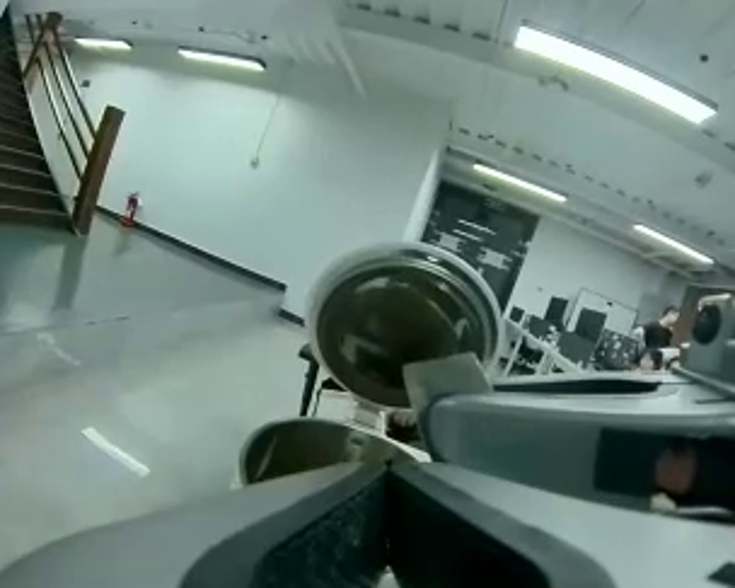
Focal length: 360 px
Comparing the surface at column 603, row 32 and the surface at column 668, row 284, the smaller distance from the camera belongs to the surface at column 603, row 32.
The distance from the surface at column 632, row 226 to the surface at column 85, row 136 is 6.50 meters.
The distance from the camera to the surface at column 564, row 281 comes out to 4.48 meters.
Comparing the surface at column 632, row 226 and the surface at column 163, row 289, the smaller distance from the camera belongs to the surface at column 163, row 289.
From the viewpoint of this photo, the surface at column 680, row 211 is 3.55 meters away.
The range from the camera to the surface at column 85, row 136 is 3.19 meters.
